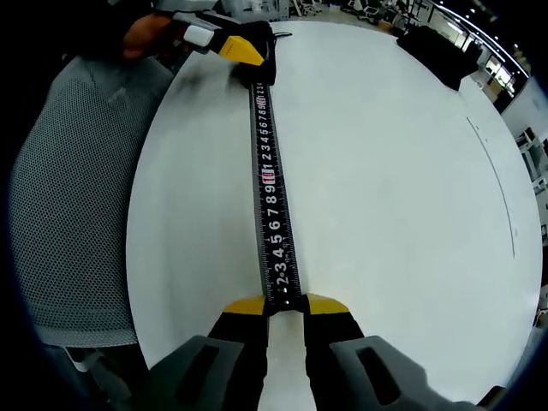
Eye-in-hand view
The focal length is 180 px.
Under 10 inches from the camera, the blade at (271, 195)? Yes
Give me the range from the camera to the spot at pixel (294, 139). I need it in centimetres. I'd say 16.6 centimetres.
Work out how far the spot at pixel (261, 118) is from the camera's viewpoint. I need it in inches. The depth is 6.0 inches.
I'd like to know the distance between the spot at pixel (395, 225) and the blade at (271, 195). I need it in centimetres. Roughly 11.0 centimetres.
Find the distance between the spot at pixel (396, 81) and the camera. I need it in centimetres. It's roughly 20.3 centimetres from the lens.
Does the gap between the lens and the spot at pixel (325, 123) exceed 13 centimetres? Yes
